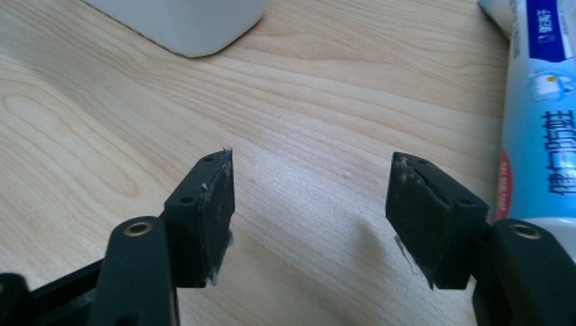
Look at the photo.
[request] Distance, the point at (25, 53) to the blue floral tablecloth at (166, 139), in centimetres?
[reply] I can't answer that: there isn't a blue floral tablecloth in the photo.
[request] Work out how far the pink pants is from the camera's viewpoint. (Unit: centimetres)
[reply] No pink pants in view, so I can't say.
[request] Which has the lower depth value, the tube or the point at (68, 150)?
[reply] The tube
